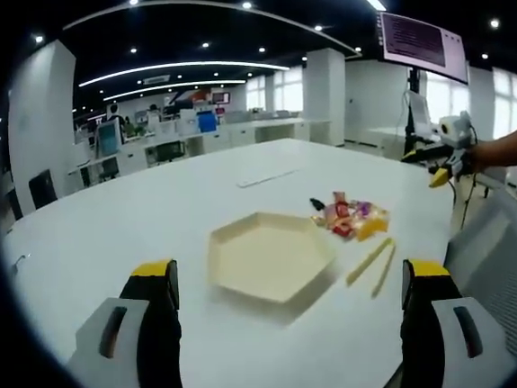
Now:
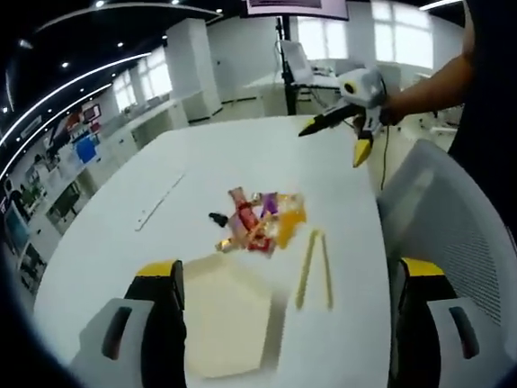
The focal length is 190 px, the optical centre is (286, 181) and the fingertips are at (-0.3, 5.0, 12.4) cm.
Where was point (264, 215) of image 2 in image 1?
[356, 213]
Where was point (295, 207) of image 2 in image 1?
[383, 218]
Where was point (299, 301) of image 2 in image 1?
[350, 281]
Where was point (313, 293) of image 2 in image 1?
[364, 281]
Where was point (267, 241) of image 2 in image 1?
[349, 230]
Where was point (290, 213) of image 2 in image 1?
[377, 221]
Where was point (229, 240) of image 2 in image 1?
[319, 219]
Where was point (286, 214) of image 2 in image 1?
[373, 220]
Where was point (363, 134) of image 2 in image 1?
[445, 165]
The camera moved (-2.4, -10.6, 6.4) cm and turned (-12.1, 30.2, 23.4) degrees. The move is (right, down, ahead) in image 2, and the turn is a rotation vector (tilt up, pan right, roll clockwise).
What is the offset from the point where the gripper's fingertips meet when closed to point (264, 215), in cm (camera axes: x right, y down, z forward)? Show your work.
Match in image 1: (356, 213)
Lens distortion: small
Without the rotation = (356, 213) rotated by (12.1, -30.2, -23.4) degrees = (253, 163)
Shift in y = 163 − 215 = -52 px
Pixels from centre = 163 − 181 = -18 px
Depth = (focal length × move down − pixels from centre × move ahead) / shift = (190 × (-10.6) − (-18) × 6.4) / (-52) = (-2014 − (-115.2)) / (-52) = -1898.8 / (-52) = 36.5 cm
Right of the camera = (x − centre x) × depth / focal length = (264 − 286) × 36.5 / 190 = -4.2 cm
Down from the camera = (y − centre y) × depth / focal length = (215 − 181) × 36.5 / 190 = 6.5 cm
From the fingertips = (right, down, depth) − fingertips = (-4.2, 6.5, 36.5) − (-0.3, 5.0, 12.4) = (-3.9, 1.5, 24.1) cm
Between the fingers? no
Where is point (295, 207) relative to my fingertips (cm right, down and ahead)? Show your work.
Match in image 1: (383, 218)
Lens distortion: significant, but it mostly cancels in the depth
Without the rotation = (383, 218) rotated by (12.1, -30.2, -23.4) degrees = (276, 158)
Shift in y = 158 − 207 = -49 px
Pixels from centre = 158 − 181 = -23 px
Depth = (focal length × move down − pixels from centre × move ahead) / shift = (190 × (-10.6) − (-23) × 6.4) / (-49) = (-2014 − (-147.2)) / (-49) = -1866.8 / (-49) = 38.1 cm
Right of the camera = (x − centre x) × depth / focal length = (295 − 286) × 38.1 / 190 = 1.8 cm
Down from the camera = (y − centre y) × depth / focal length = (207 − 181) × 38.1 / 190 = 5.2 cm
From the fingertips = (right, down, depth) − fingertips = (1.8, 5.2, 38.1) − (-0.3, 5.0, 12.4) = (2.1, 0.2, 25.7) cm
Between the fingers? no
